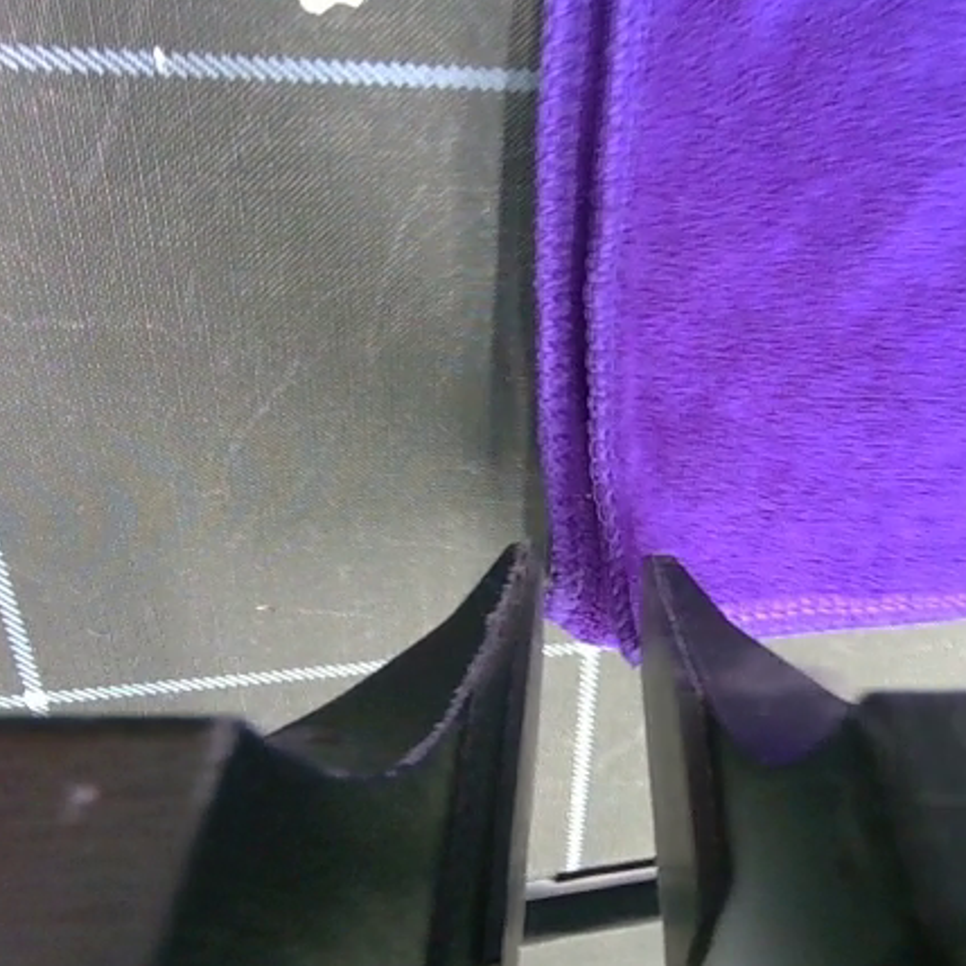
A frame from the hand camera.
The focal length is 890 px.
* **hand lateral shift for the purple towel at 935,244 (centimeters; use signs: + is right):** 6
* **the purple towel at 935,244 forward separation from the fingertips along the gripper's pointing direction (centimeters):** 5
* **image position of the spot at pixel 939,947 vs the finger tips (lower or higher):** lower
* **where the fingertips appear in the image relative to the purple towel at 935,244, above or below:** below
